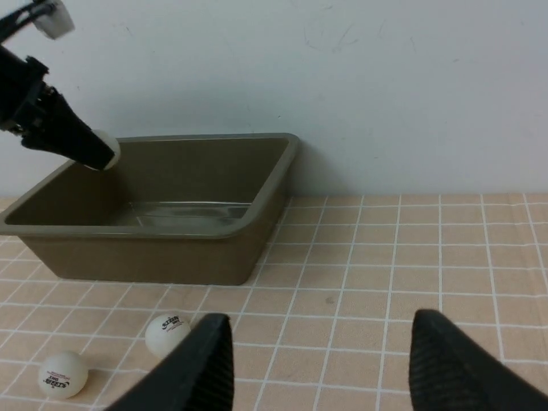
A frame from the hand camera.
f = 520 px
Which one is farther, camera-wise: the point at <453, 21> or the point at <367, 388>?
The point at <453, 21> is farther.
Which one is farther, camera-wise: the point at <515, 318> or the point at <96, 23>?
The point at <96, 23> is farther.
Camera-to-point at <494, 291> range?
It's roughly 48.1 cm from the lens.
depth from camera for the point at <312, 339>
Depth: 47.2 cm.
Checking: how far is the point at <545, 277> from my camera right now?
48.5 cm.
